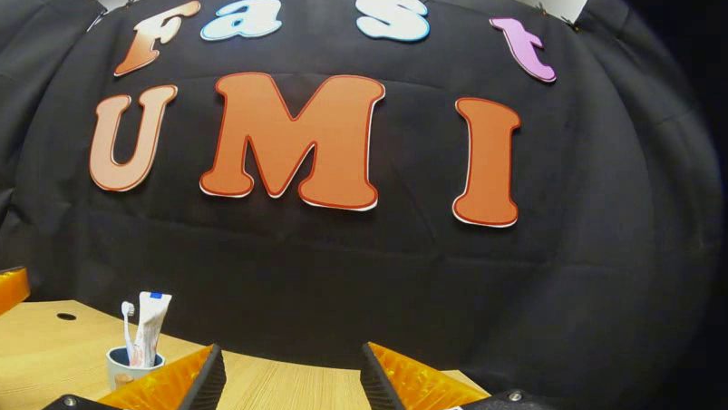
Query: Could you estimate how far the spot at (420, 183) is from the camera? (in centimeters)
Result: 50.5
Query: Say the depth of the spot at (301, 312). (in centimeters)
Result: 48.7
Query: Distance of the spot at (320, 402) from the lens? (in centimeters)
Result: 34.9
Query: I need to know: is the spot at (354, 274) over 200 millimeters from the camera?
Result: Yes
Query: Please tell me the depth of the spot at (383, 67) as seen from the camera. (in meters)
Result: 0.521
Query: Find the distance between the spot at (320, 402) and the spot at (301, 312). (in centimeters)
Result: 19.4
